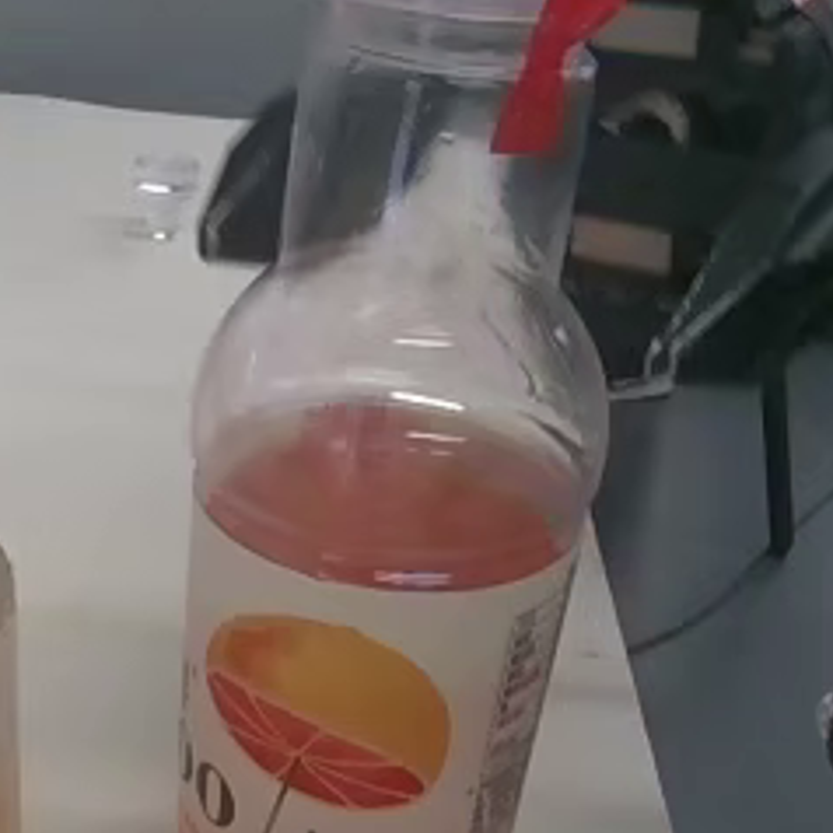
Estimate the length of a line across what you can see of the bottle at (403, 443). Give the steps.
Physical span ≈ 6.0 cm
Edges: (192, 434), (605, 453)
Span in pixels = sqrt((605 - 192)^2 + (453 - 434)^2) = 413 px
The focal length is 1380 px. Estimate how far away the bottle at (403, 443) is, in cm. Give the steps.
Depth = focal length * physical span / span in pixels = 1380 * 6.0 / 413 = 20.0 cm
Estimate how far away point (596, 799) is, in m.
0.312
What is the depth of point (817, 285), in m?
0.230
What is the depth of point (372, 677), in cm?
20.2
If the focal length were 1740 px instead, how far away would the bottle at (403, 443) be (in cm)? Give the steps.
Depth = focal length * physical span / span in pixels = 1740 * 6.0 / 413 = 25.3 cm
